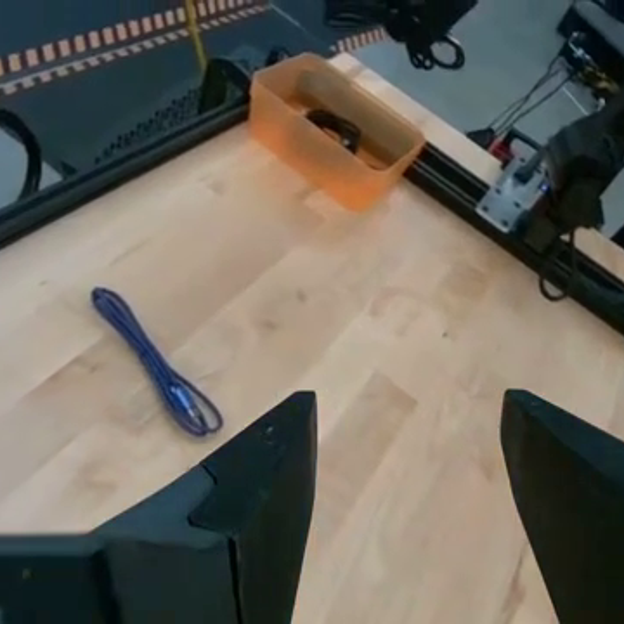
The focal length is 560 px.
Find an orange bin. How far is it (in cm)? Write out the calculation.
Position in the image: (299, 85)
Endpoints: (255, 74), (397, 179)
Apparent size = sqrt((397 - 255)**2 + (179 - 74)**2) = 177 px
Actual size ~ 19.5 cm
Depth = focal length * actual size / apparent size = 560 * 19.5 / 177 = 61.7 cm
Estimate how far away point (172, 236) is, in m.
0.52
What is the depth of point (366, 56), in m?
2.67
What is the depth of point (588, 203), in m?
0.64
